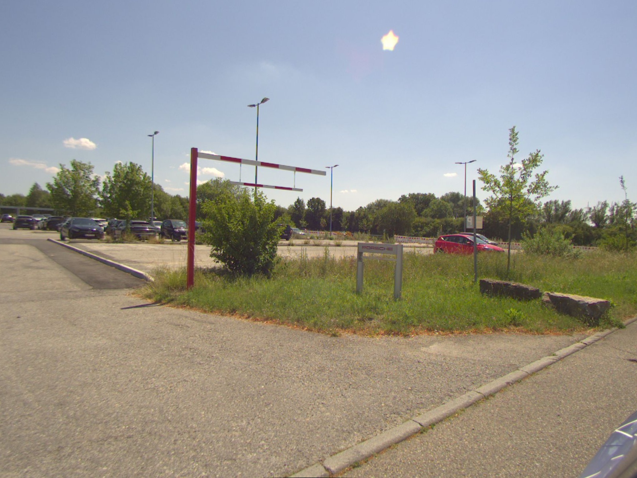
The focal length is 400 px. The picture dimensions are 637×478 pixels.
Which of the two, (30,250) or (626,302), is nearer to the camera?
(626,302)

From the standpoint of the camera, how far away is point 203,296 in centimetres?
698

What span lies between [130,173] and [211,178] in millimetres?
13306

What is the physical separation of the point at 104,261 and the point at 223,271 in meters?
6.03

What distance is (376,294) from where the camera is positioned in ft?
25.9

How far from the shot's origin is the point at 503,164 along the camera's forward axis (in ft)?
42.5

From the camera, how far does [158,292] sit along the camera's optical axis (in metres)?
7.47

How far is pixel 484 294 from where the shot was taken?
8.24 metres

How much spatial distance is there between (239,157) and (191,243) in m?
2.06

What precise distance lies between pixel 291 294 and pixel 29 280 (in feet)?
19.3

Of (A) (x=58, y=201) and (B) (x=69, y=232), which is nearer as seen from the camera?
(B) (x=69, y=232)

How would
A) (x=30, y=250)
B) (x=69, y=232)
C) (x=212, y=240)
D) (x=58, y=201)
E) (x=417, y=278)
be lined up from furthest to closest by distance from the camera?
(x=58, y=201)
(x=69, y=232)
(x=30, y=250)
(x=417, y=278)
(x=212, y=240)

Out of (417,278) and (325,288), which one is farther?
(417,278)

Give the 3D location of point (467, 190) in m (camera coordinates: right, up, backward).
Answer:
(17.93, 5.69, -48.09)

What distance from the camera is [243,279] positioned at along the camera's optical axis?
832 cm

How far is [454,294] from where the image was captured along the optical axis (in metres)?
7.57

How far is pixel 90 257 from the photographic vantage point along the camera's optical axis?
45.5 ft

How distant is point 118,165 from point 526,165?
5297 centimetres

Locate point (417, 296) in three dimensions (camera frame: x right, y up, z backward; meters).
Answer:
(1.96, -1.08, -7.86)

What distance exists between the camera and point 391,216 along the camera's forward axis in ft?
252

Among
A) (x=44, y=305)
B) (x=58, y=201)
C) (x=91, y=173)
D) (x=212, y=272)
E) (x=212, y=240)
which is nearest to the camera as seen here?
(x=44, y=305)

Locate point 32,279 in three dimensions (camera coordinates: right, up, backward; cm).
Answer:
(-630, -85, -858)

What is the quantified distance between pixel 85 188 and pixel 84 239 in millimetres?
32520
